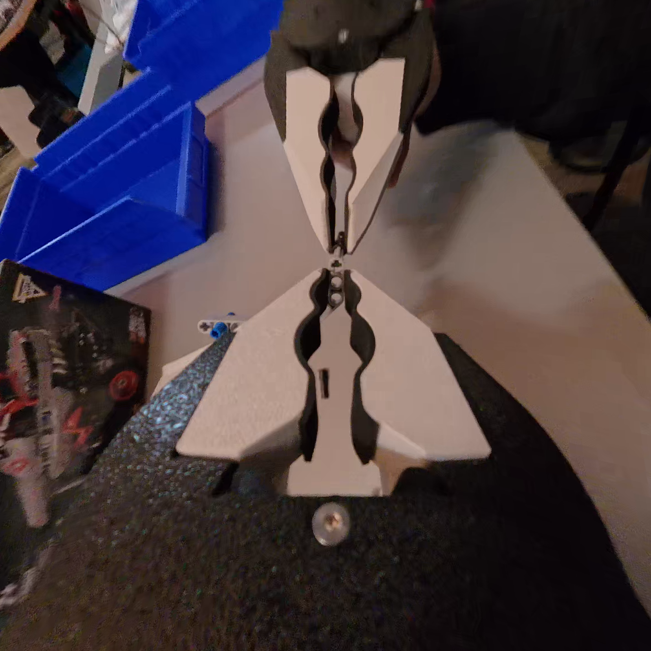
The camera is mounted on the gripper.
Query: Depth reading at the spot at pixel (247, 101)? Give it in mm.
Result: 452
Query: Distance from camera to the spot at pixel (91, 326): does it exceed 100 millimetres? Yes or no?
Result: Yes.
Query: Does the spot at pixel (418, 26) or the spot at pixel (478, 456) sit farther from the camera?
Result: spot at pixel (418, 26)
